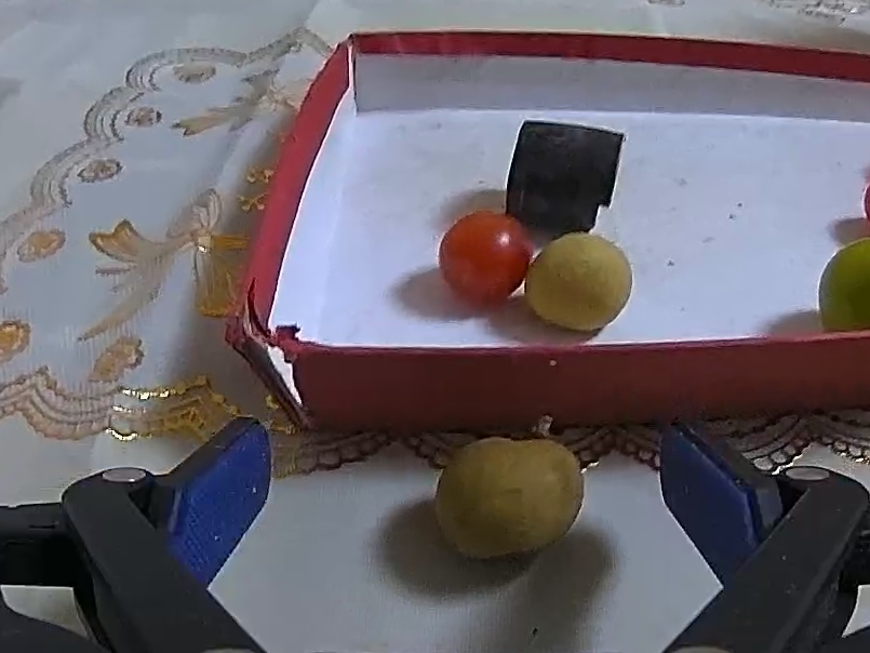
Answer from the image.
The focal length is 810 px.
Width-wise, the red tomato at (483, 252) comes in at 2.5 centimeters.
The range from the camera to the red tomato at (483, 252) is 22.4 centimeters.
